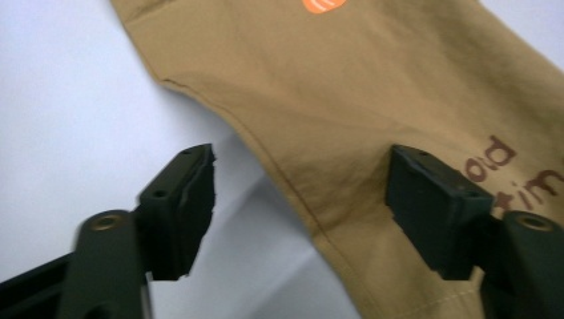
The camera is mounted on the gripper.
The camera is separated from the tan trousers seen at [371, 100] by 0.12 m.
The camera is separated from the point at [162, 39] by 0.15 m.
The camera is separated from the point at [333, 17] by 0.15 m.
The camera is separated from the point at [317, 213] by 0.10 m.
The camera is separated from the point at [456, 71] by 0.13 m.
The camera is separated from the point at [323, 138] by 0.10 m.
